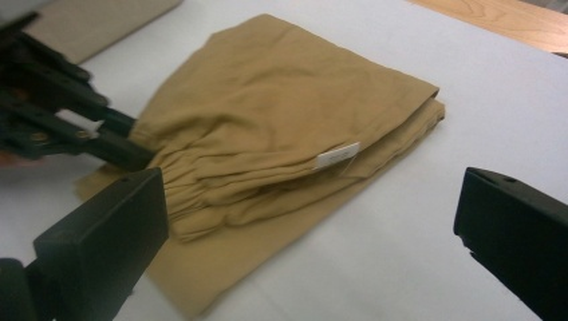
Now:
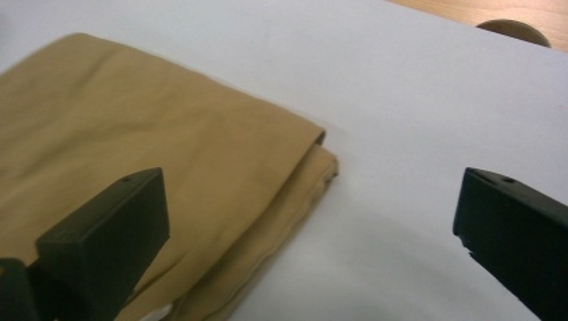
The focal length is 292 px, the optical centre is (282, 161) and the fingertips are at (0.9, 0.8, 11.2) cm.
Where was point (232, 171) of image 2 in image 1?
[377, 102]
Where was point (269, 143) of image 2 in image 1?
[403, 91]
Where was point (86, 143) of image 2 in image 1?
[278, 75]
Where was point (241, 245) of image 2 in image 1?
[384, 141]
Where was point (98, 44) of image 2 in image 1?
[281, 22]
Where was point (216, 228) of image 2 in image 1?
[372, 126]
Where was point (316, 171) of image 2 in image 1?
[433, 110]
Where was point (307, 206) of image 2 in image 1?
[425, 130]
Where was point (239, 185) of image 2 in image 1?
[384, 109]
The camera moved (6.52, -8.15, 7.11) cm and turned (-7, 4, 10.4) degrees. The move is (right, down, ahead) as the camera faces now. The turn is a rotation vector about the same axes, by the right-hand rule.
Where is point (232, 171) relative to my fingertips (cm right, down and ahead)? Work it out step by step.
Same point in image 1: (377, 102)
Lens distortion: small
With the camera's turn undone = (377, 102) rotated by (7, -4, -10.4) degrees = (342, 51)
Parallax in y = 51 - 171 = -120 px
Pixels from centre = 51 - 161 = -110 px
Depth = (focal length · move down - pixels from centre · move ahead) / parallax = (292 · (-8.15) - (-110) · 7.11) / (-120) = (-2379.8 - (-782.1)) / (-120) = -1597.7 / (-120) = 13.3 cm
Right of the camera = (x - centre x) · depth / focal length = (232 - 282) · 13.3 / 292 = -2.3 cm
Down from the camera = (y - centre y) · depth / focal length = (171 - 161) · 13.3 / 292 = 0.5 cm
Offset = (right, down, depth) - fingertips = (-2.3, 0.5, 13.3) - (0.9, 0.8, 11.2) = (-3.2, -0.3, 2.1) cm
Between the fingers? no
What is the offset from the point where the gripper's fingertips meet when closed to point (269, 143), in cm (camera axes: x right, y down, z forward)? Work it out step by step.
Same point in image 1: (403, 91)
Lens distortion: small
With the camera's turn undone = (403, 91) rotated by (7, -4, -10.4) degrees = (366, 35)
Parallax in y = 35 - 143 = -108 px
Pixels from centre = 35 - 161 = -126 px
Depth = (focal length · move down - pixels from centre · move ahead) / parallax = (292 · (-8.15) - (-126) · 7.11) / (-108) = (-2379.8 - (-895.86)) / (-108) = -1483.94 / (-108) = 13.7 cm
Right of the camera = (x - centre x) · depth / focal length = (269 - 282) · 13.7 / 292 = -0.6 cm
Down from the camera = (y - centre y) · depth / focal length = (143 - 161) · 13.7 / 292 = -0.8 cm
Offset = (right, down, depth) - fingertips = (-0.6, -0.8, 13.7) - (0.9, 0.8, 11.2) = (-1.5, -1.6, 2.5) cm
Between the fingers? no
